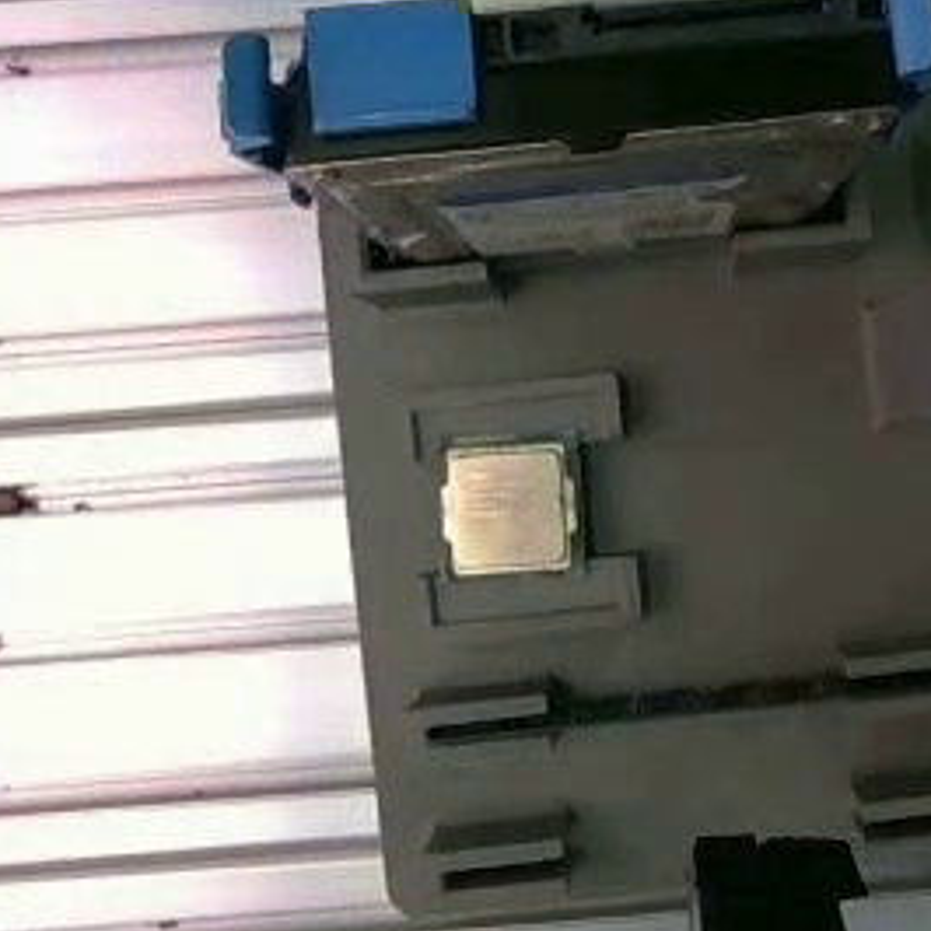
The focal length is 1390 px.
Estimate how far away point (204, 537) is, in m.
0.373
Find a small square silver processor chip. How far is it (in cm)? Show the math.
Location: (509, 491)
Edges: (442, 509), (575, 509)
Span in the image = 575 − 442 = 133 px
Real span ≈ 3.4 cm
Depth = focal length × real span / span in the image = 1390 × 3.4 / 133 = 35.5 cm
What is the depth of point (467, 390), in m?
0.359
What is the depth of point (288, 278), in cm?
37.6
